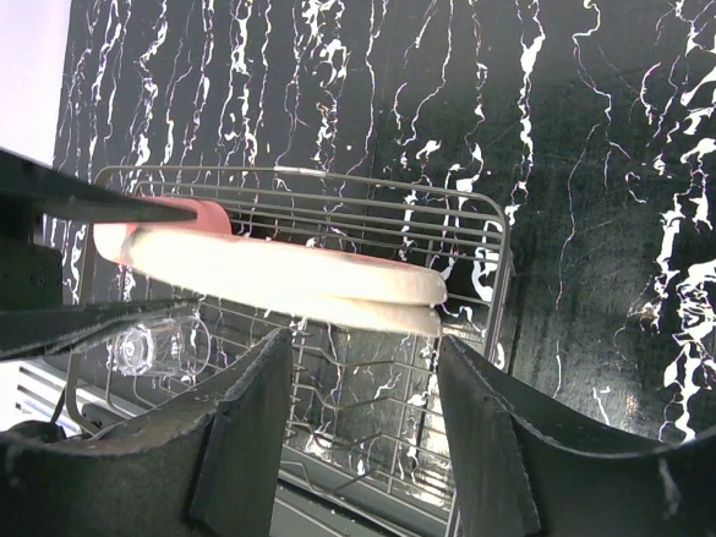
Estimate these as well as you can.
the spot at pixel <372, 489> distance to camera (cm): 40.9
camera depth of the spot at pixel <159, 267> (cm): 25.2
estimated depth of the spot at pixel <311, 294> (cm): 24.1
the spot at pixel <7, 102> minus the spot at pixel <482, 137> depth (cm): 33.3
